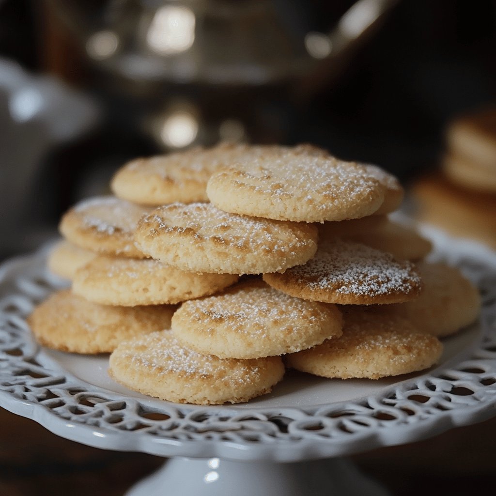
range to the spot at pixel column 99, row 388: 0.372 meters
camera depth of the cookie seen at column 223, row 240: 0.363 meters
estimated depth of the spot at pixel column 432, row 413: 0.345 meters
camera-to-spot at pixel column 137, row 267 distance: 0.390 meters
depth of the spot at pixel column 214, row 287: 0.380 meters
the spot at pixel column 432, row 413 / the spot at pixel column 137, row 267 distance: 0.122 meters
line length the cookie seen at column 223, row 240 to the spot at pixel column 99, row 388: 0.070 meters
